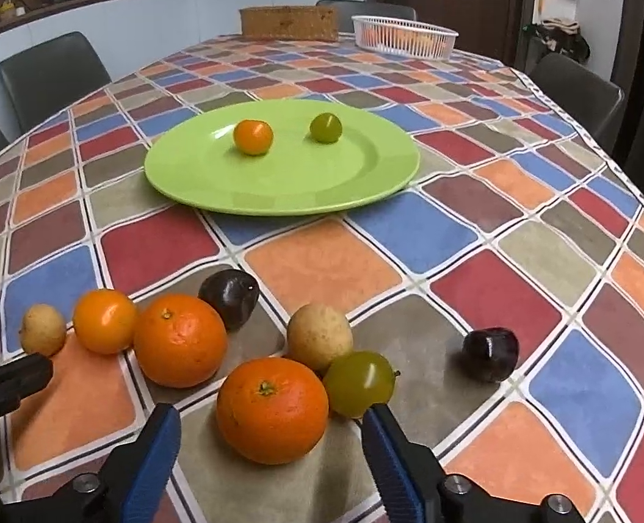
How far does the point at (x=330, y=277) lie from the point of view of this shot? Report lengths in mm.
Roughly 203 mm

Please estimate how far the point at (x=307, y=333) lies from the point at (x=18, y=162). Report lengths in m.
Roughly 0.448 m

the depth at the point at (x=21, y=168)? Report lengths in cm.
Roughly 33.1 cm

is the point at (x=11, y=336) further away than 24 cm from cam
Nope

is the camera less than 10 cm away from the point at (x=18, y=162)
Nope

